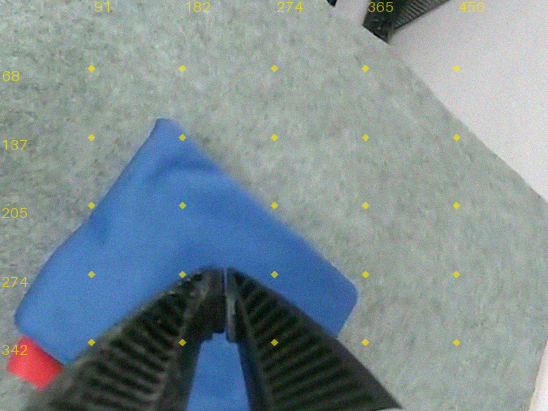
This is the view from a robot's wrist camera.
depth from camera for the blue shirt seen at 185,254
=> 0.268 m
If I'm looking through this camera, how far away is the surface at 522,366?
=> 0.476 m
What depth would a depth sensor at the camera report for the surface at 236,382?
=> 0.272 m
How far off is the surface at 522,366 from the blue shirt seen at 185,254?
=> 0.383 m
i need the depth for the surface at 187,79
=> 0.336 m
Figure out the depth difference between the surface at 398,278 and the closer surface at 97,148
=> 0.109 m
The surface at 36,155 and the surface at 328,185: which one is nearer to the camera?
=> the surface at 36,155
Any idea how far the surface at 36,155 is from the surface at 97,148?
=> 0.037 m
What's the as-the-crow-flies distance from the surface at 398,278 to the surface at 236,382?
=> 0.194 m
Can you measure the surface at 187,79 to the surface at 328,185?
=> 0.137 m
